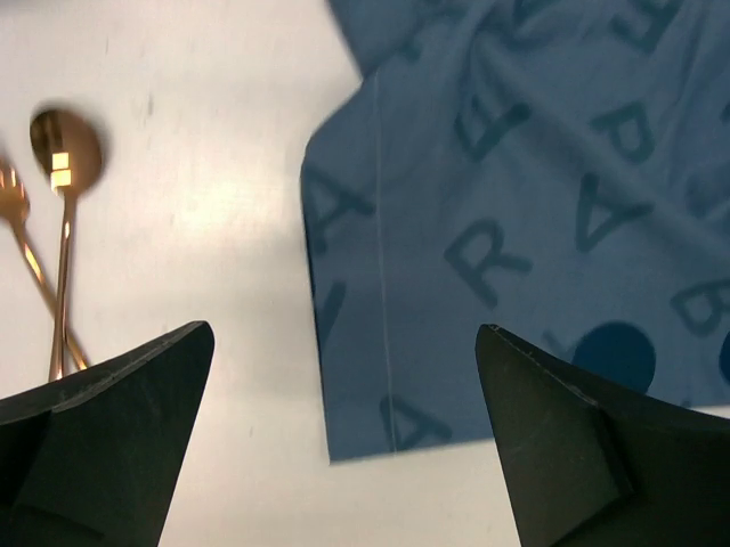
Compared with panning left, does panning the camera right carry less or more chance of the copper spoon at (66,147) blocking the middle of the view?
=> less
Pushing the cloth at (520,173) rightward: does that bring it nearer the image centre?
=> no
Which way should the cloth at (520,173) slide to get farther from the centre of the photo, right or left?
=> right
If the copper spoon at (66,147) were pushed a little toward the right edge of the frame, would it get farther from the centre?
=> no
